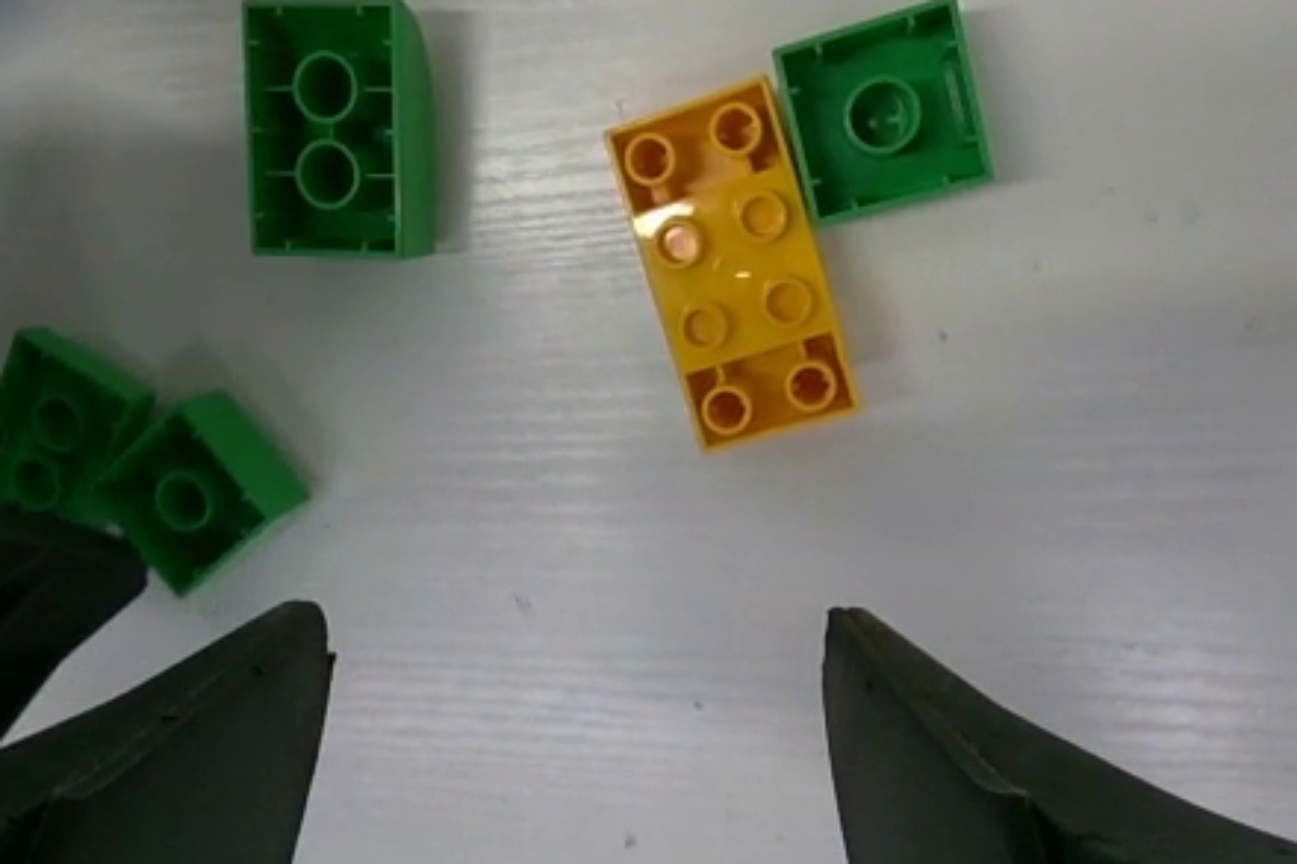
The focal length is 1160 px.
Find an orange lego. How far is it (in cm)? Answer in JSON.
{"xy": [703, 169], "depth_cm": 21.3}
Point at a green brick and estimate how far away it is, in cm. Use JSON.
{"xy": [879, 92], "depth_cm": 20.5}
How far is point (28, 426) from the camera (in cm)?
26.3
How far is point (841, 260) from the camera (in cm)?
22.7
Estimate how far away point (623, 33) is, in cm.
22.5
